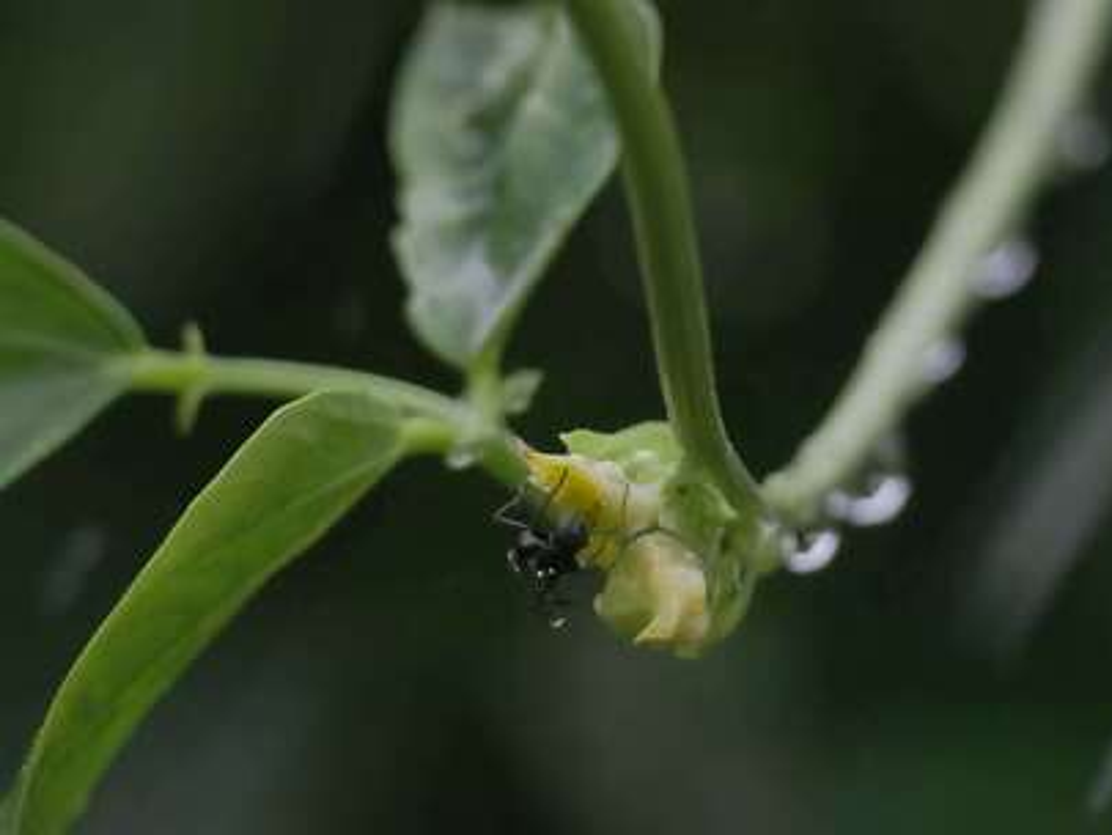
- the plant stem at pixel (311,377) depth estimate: 0.17 m
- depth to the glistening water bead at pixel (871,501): 0.21 m
